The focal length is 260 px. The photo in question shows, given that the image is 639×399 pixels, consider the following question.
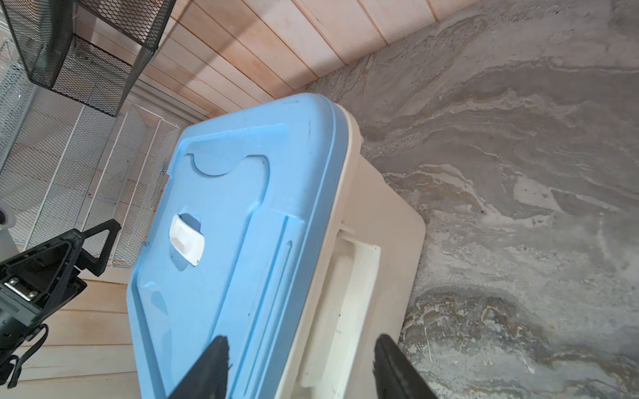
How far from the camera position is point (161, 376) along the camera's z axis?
0.20 m

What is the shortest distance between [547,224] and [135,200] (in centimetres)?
67.6

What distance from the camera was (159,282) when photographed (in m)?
0.26

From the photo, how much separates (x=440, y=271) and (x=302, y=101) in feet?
0.66

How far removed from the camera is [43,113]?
0.51 m

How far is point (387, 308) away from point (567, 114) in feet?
0.68

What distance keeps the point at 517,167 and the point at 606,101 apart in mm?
66

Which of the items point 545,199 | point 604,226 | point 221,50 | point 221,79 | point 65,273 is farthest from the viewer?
point 221,79

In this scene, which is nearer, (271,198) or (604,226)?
(271,198)

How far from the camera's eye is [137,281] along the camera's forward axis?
335 millimetres

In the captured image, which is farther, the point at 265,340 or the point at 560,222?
the point at 560,222

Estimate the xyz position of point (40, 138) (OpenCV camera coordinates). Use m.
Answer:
(-0.596, -0.123, 0.516)

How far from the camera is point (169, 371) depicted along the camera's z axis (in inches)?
7.50

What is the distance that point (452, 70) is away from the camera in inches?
12.28

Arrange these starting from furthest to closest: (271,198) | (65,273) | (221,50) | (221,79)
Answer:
(221,79), (221,50), (65,273), (271,198)

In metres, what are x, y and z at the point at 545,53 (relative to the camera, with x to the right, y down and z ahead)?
(0.201, -0.123, 0.252)

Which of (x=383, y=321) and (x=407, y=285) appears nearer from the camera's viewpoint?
(x=383, y=321)

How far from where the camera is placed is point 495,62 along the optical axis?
282 millimetres

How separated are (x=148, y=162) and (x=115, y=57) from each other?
206 mm

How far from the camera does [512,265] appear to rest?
224mm

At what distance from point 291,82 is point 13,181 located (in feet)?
1.93

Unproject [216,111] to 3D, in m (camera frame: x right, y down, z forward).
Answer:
(-0.286, -0.228, 0.707)

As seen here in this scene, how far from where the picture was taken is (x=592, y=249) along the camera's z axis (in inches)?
7.78
